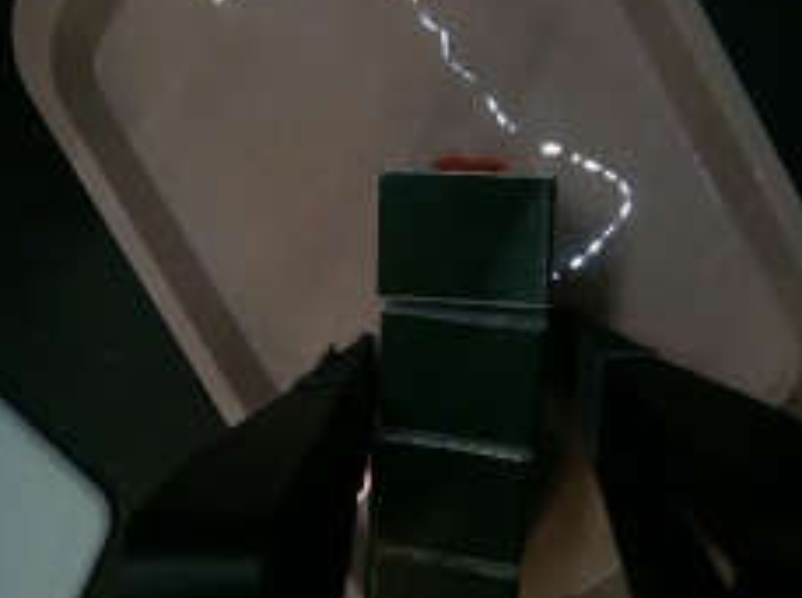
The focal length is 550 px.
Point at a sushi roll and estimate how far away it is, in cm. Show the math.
Pixel: (467, 470)
Endpoints: (378, 422), (536, 427)
Size in the image = sqrt((536 - 378)**2 + (427 - 422)**2) = 158 px
Actual size ~ 3.5 cm
Depth = focal length * actual size / size in the image = 550 * 3.5 / 158 = 12.2 cm
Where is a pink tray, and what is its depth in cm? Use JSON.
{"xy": [204, 50], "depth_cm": 16.2}
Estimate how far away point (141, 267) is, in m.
0.162
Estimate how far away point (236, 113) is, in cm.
16.3
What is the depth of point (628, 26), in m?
0.144
